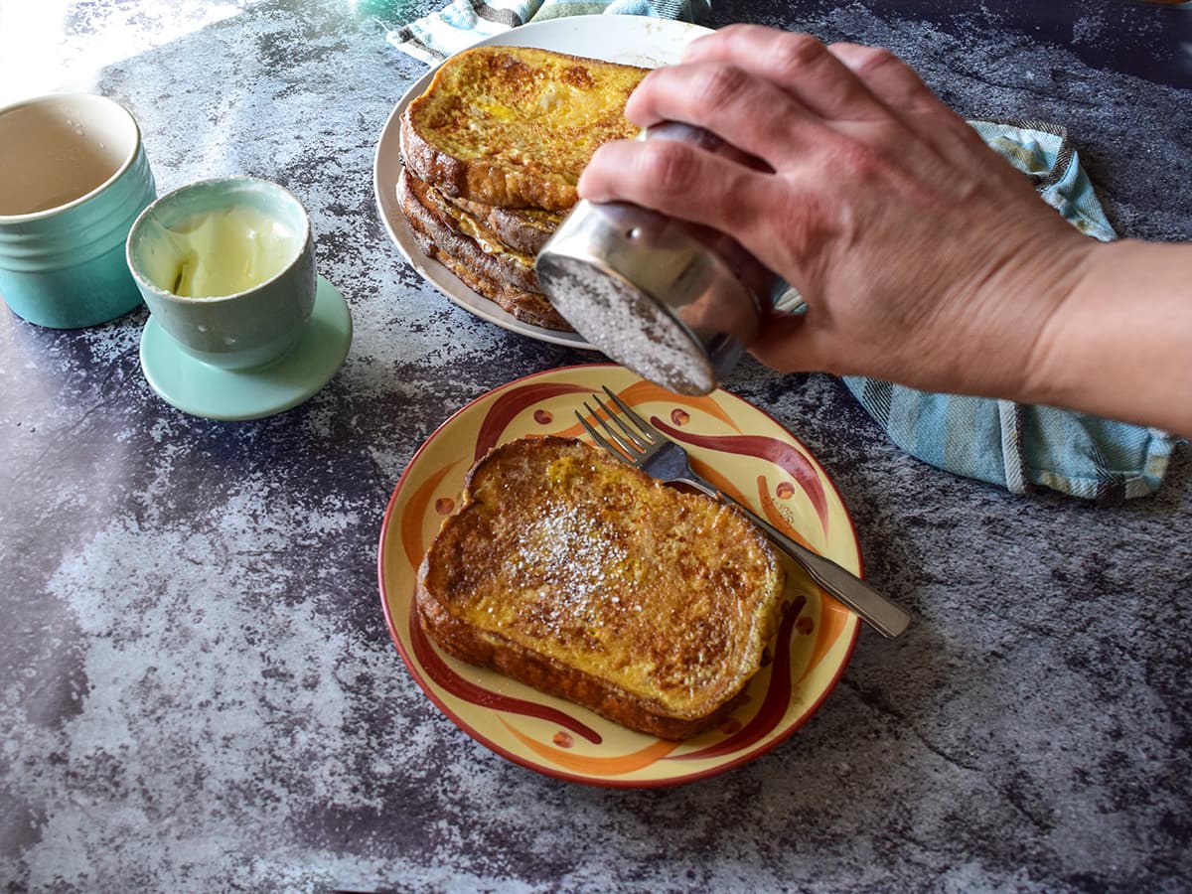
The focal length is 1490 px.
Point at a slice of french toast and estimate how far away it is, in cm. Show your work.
Pixel: (601, 586)
Endpoints: (440, 529), (765, 644)
Size in the image = √((765 - 440)² + (644 - 529)²) = 345 px
True size ≈ 13.9 cm
Distance = focal length × true size / size in the image = 1490 × 13.9 / 345 = 60.0 cm
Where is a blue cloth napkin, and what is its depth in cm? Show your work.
Pixel: (1012, 424)
Endpoints: (1019, 493), (1033, 120)
Size in the image = √((1033 - 1019)² + (493 - 120)²) = 373 px
True size ≈ 16.7 cm
Distance = focal length × true size / size in the image = 1490 × 16.7 / 373 = 66.7 cm
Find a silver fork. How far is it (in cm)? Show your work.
Pixel: (680, 470)
Endpoints: (585, 403), (905, 630)
Size in the image = √((905 - 585)² + (630 - 403)²) = 392 px
True size ≈ 16.7 cm
Distance = focal length × true size / size in the image = 1490 × 16.7 / 392 = 63.5 cm
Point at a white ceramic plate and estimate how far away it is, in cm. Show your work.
Pixel: (547, 37)
Endpoints: (413, 266), (624, 16)
Size in the image = √((624 - 413)² + (266 - 16)²) = 327 px
True size ≈ 18.1 cm
Distance = focal length × true size / size in the image = 1490 × 18.1 / 327 = 82.5 cm
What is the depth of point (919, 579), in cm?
63.6
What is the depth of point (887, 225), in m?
0.498
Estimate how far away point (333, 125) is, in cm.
81.3
